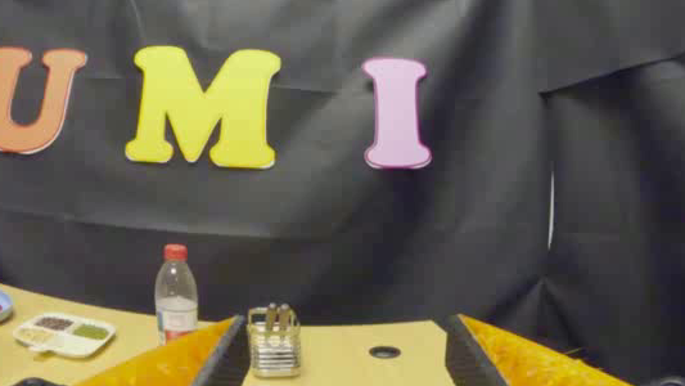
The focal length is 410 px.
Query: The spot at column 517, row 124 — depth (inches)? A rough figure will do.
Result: I'd estimate 39 inches.
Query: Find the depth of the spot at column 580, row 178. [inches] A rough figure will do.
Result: It's about 35 inches away.
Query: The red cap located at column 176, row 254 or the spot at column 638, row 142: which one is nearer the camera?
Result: The red cap located at column 176, row 254, it seems.
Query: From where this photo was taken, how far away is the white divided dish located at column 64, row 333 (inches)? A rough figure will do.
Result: Around 21 inches.
